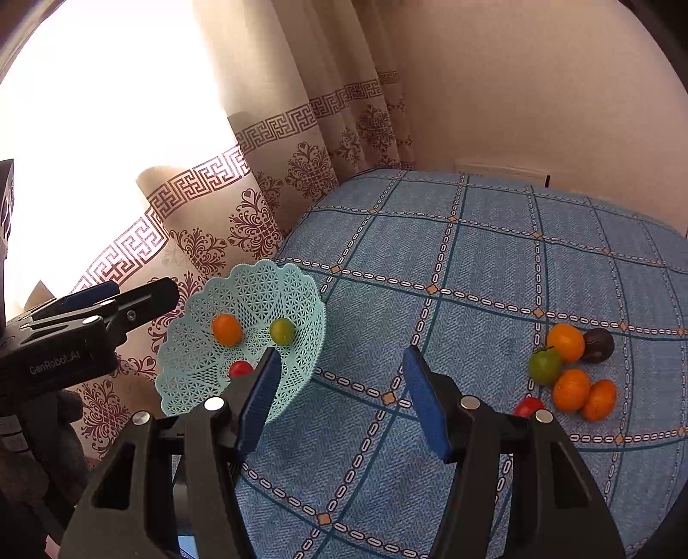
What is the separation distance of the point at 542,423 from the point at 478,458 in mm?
28

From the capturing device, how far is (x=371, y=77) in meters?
0.530

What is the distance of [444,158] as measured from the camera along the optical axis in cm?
95.9

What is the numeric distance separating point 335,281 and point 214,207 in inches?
8.81

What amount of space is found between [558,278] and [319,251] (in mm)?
324

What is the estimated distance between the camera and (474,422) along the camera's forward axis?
64mm

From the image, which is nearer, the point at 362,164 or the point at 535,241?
the point at 535,241

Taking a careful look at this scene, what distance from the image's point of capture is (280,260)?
395 mm

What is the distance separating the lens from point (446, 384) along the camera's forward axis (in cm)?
8.7

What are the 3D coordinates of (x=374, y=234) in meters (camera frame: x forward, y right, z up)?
(0.369, 0.046, 0.069)

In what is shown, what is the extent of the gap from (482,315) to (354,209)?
271 millimetres

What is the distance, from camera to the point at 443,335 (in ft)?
0.808

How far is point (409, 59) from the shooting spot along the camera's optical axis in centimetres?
68.7

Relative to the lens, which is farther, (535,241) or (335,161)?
(335,161)

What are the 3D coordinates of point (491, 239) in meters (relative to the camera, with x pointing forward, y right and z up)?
(0.306, 0.197, 0.058)

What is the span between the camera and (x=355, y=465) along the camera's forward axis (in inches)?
7.38

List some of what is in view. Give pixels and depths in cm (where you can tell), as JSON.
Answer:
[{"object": "dark fruit", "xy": [597, 339]}, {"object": "red tomato", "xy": [527, 406], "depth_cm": 15.9}, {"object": "green tomato", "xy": [545, 366], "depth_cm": 16.9}]

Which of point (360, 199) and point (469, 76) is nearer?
point (360, 199)
